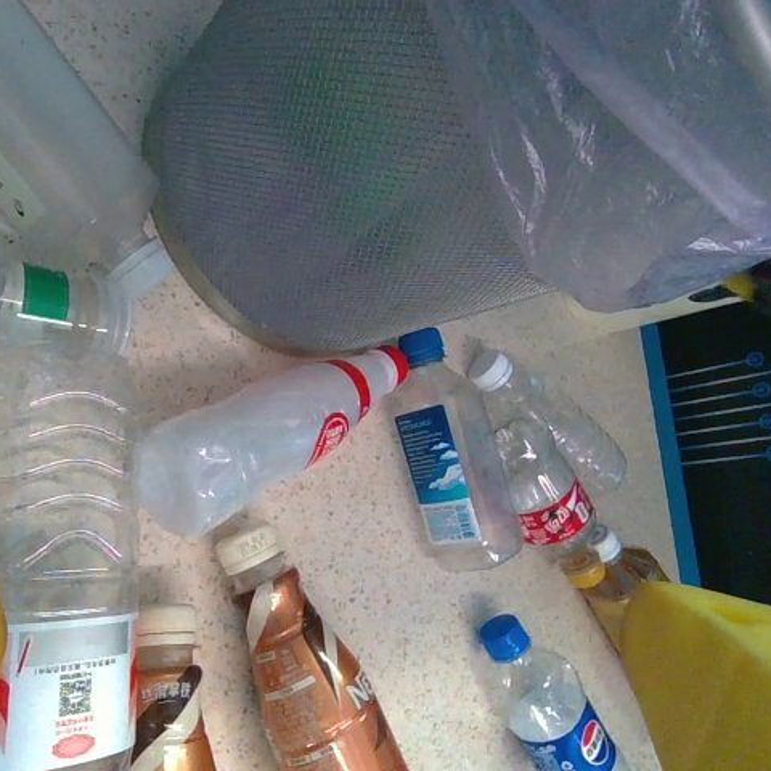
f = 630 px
Sweeping your eyes across this photo in one direction, from which side, right or left, should you start so that the pale lid at <249, 546> is seen before the white label at <61, 713>?
=> right
Compared with the spot now at the image centre, does the pale lid at <249, 546> slip out of the picture later or earlier when the camera turns left?
=> later
Does the right half of the photo contain more or less of the white label at <61, 713> than the left half?
=> less
If a radar at the camera scanned the scene, which of the pale lid at <249, 546> or the white label at <61, 713> would give the shorter echo delay?
=> the white label
With y growing downward, would a filter keeping objects whose y is smaller than the y of the pale lid at <249, 546> keep the white label at <61, 713>?
=> no
